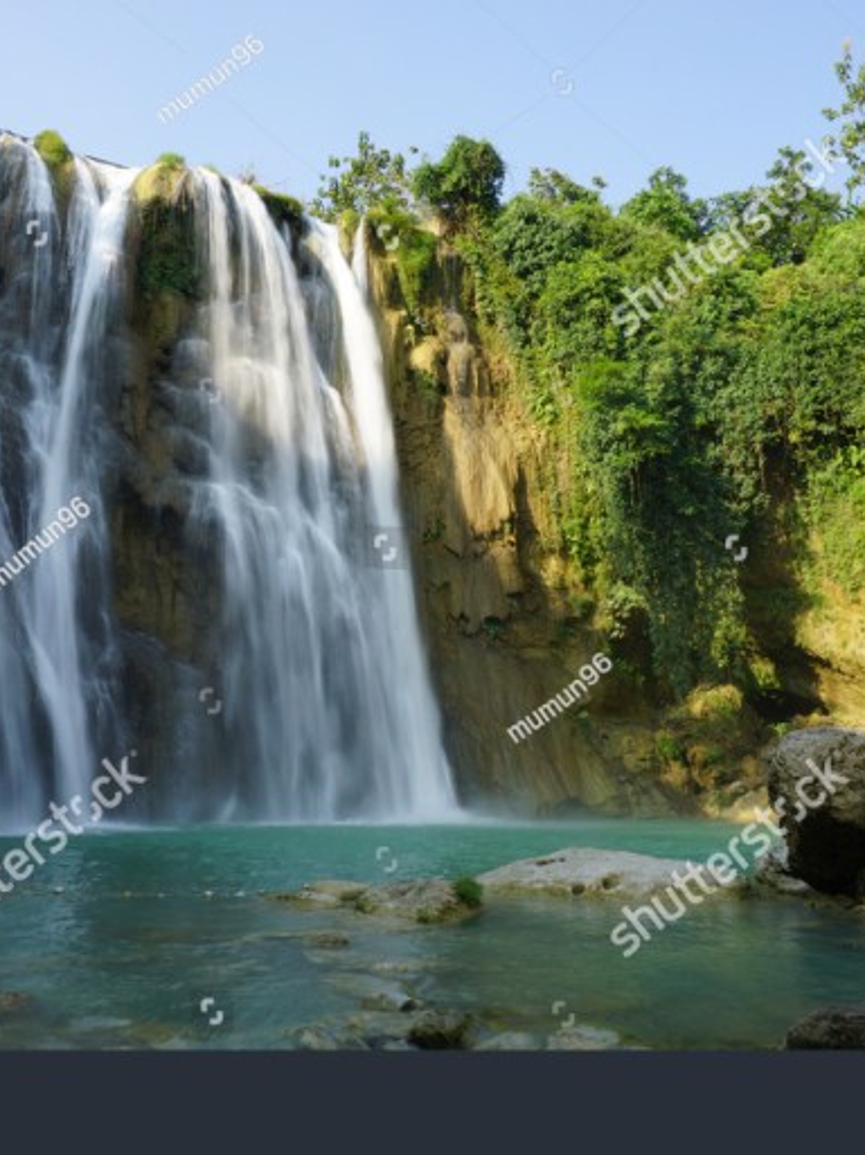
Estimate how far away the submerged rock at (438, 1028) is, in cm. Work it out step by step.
Edge pixels: (406, 1031), (471, 1031)
Physical size: about 31.3 cm
Size in the image = 471 - 406 = 65 px
Focal length: about 1180 px
Distance = focal length * physical size / size in the image = 1180 * 31.3 / 65 = 568.2 cm
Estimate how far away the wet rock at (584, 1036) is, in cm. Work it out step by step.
Edge pixels: (546, 1039), (621, 1039)
Physical size: about 37.3 cm
Size in the image = 621 - 546 = 75 px
Distance = focal length * physical size / size in the image = 1180 * 37.3 / 75 = 586.9 cm
